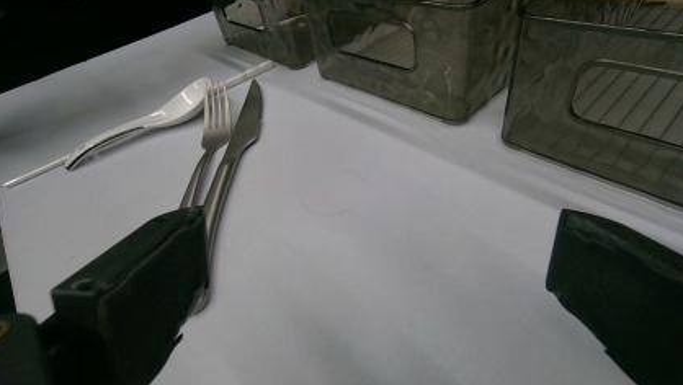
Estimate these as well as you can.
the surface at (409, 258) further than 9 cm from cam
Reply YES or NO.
YES
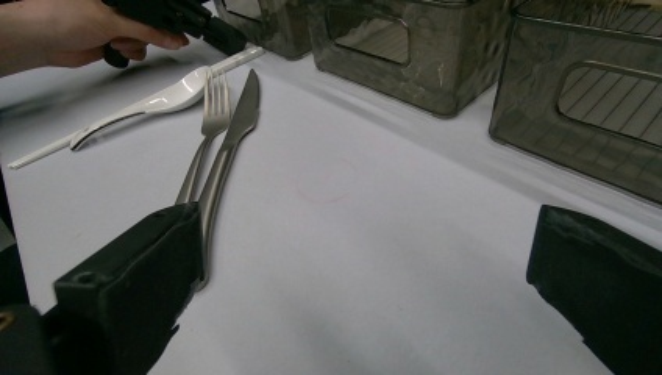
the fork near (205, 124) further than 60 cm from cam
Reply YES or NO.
NO
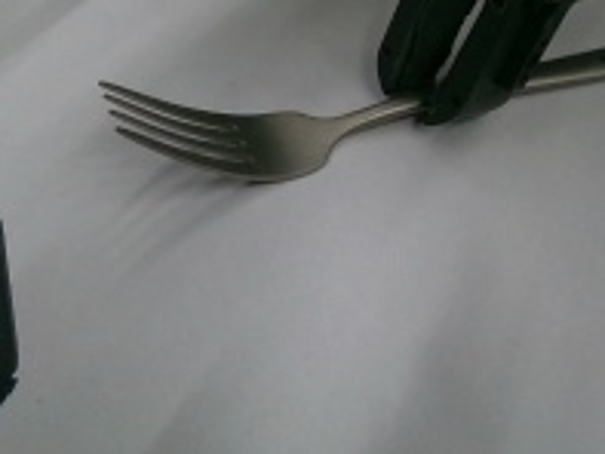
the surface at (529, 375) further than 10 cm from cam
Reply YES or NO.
YES
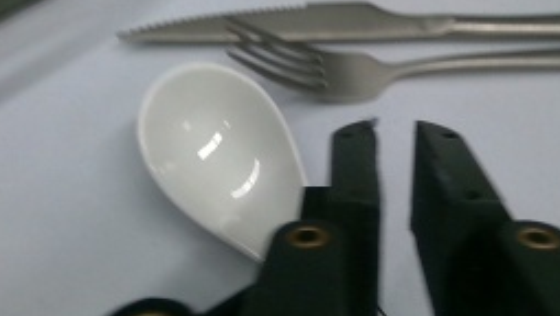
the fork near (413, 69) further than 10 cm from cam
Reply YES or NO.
YES
